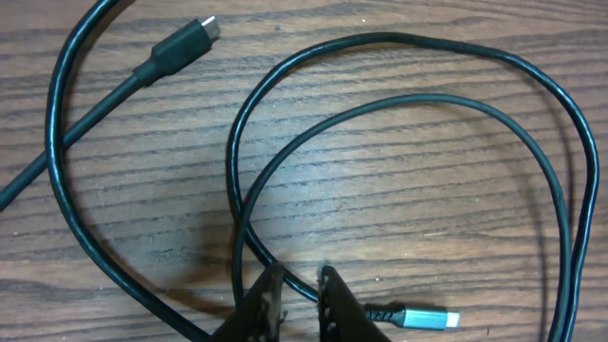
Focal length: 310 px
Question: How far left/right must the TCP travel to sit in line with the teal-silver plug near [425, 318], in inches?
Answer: 2.1 inches right

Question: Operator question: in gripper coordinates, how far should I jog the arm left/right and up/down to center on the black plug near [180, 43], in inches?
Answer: 2.0 inches left and 2.5 inches up

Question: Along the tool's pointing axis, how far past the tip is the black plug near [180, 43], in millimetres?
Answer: ~69 millimetres

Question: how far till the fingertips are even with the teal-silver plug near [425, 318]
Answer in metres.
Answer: ~0.023 metres

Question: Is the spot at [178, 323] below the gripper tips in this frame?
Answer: yes

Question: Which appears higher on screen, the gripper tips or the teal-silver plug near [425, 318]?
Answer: the gripper tips

